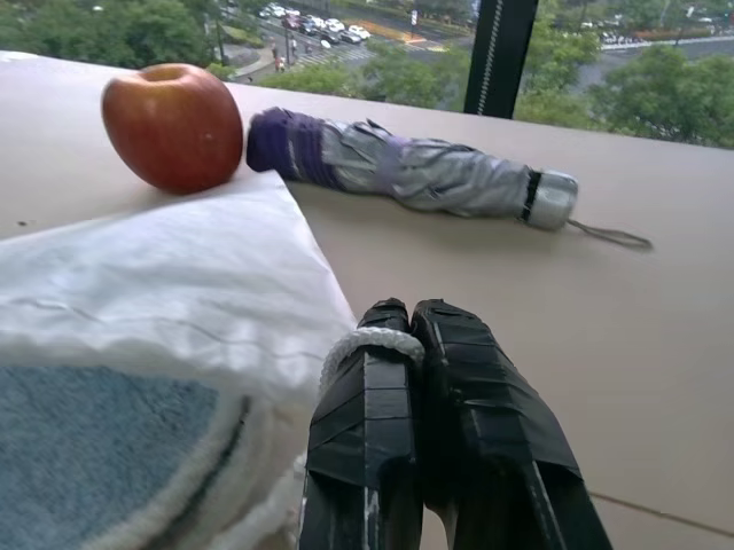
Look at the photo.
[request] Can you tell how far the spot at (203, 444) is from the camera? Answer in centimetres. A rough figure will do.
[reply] approx. 14 cm
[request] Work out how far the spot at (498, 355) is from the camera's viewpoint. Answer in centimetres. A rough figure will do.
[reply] approx. 7 cm
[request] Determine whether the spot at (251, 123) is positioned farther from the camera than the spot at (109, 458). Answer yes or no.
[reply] yes
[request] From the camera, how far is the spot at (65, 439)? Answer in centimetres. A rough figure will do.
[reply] approx. 14 cm
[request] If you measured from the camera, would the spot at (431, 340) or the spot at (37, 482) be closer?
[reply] the spot at (431, 340)
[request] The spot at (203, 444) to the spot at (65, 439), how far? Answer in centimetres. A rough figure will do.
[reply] approx. 4 cm
